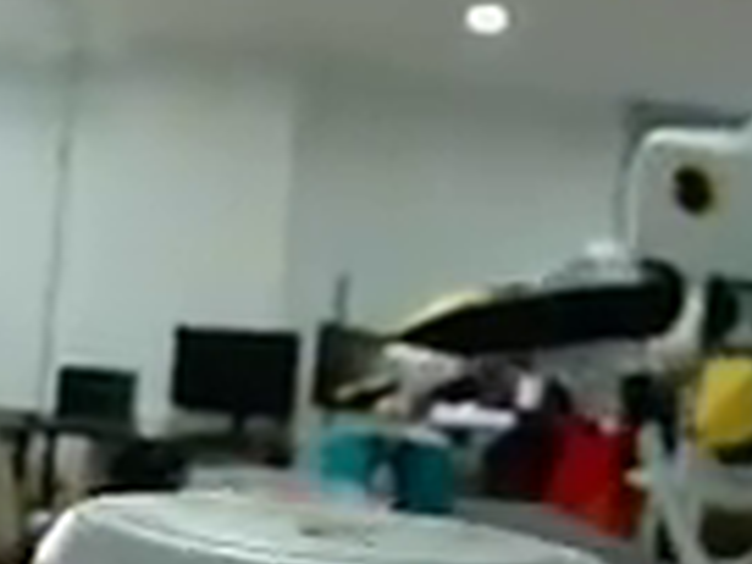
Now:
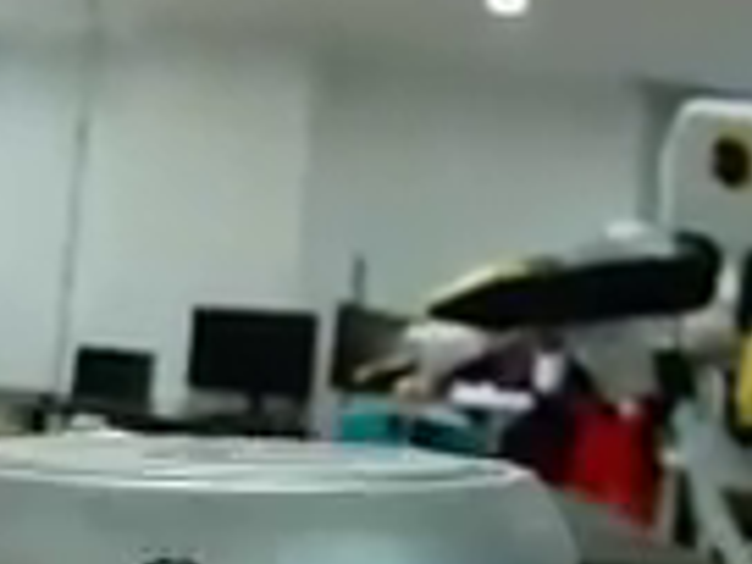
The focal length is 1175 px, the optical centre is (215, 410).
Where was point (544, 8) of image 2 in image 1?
[524, 26]
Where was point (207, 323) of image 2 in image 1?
[190, 342]
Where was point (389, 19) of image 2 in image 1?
[371, 38]
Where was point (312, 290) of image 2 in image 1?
[294, 309]
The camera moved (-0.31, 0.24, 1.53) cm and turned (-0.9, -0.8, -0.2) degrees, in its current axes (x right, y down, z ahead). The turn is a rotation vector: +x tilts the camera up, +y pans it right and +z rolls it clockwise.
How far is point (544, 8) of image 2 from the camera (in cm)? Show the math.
Match in image 1: (524, 26)
Lens distortion: too large to triangulate
Estimated depth ≈ 441.4 cm
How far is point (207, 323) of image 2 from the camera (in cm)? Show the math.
Match in image 1: (190, 342)
Lens distortion: small
Without the rotation = (190, 342) rotated by (0.9, 0.8, 0.2) degrees = (207, 323)
Parallax in x = 207 - 207 = 0 px, too small to triangulate
Estimated depth ≈ 504.3 cm
